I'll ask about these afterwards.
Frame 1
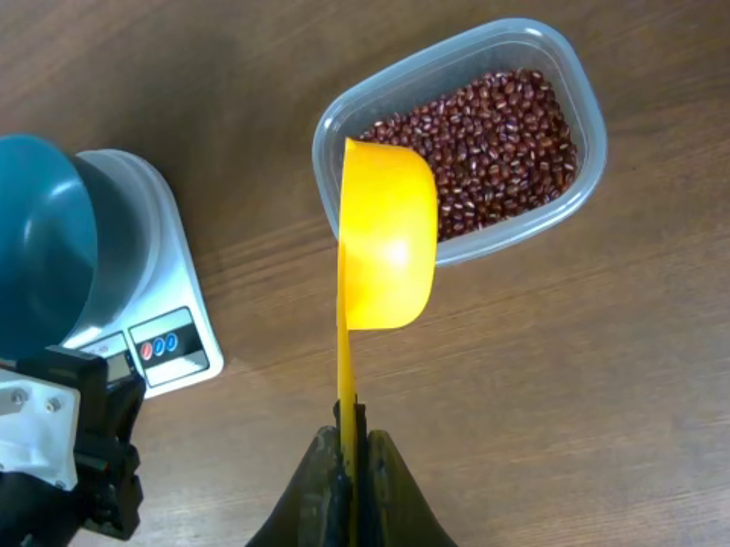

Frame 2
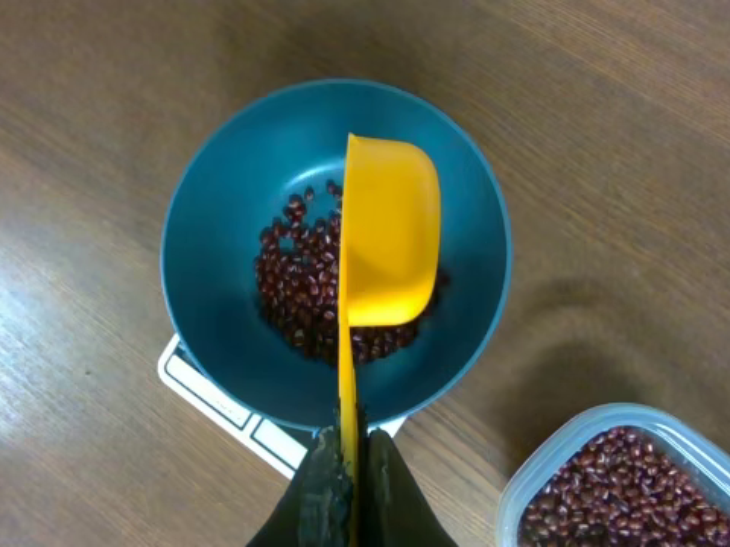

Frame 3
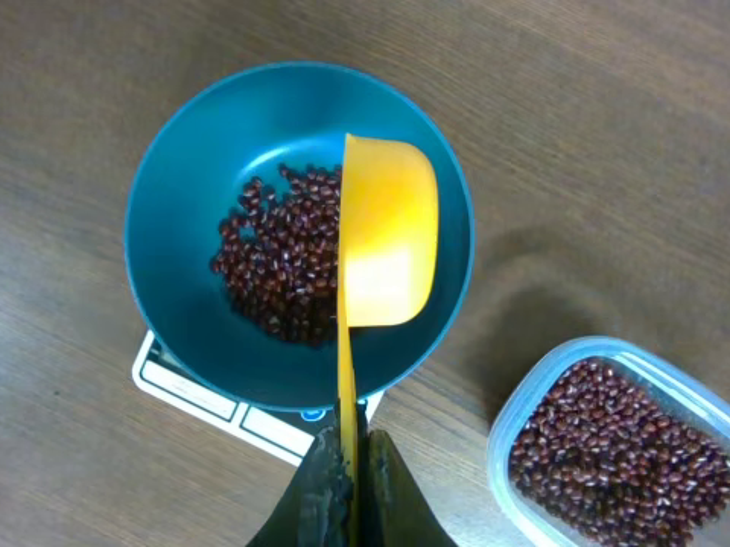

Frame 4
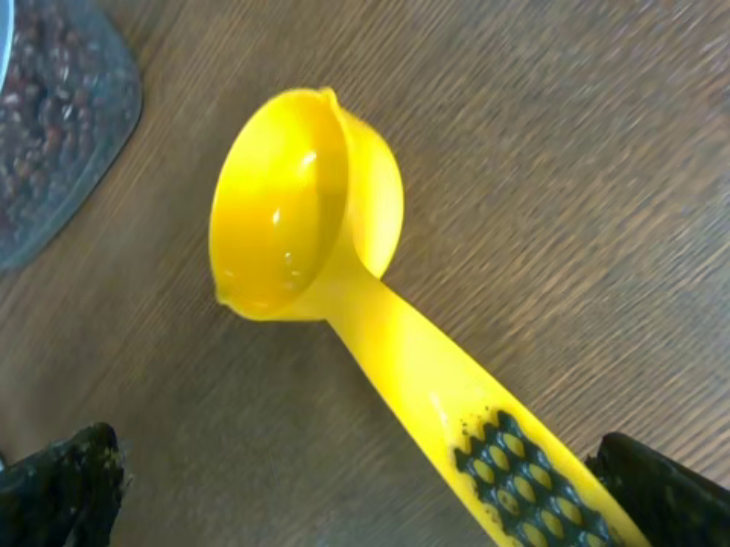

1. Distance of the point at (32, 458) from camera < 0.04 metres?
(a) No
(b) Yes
(a)
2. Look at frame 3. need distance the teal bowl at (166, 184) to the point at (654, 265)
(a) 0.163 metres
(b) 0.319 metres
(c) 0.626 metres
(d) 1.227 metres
(b)
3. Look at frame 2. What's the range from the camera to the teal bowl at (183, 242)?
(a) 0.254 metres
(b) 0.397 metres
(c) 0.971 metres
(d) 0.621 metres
(a)
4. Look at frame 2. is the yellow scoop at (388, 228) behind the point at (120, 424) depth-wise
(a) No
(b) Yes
(a)
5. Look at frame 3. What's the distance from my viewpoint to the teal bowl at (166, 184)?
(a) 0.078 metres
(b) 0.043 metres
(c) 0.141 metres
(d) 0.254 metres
(d)
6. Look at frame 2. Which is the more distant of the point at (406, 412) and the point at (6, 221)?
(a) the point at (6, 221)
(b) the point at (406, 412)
(a)
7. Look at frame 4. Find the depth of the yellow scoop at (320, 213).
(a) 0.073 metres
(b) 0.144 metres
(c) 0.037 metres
(b)
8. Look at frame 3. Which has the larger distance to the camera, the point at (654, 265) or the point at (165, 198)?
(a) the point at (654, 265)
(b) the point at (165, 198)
(a)
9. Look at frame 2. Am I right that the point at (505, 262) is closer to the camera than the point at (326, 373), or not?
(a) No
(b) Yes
(b)
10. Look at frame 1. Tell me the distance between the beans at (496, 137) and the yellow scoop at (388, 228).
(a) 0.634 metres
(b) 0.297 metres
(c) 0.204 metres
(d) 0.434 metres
(c)
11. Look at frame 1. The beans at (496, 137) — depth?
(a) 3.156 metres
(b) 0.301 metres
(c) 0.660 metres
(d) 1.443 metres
(b)
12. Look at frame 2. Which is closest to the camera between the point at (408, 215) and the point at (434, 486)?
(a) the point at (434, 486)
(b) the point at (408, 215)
(b)
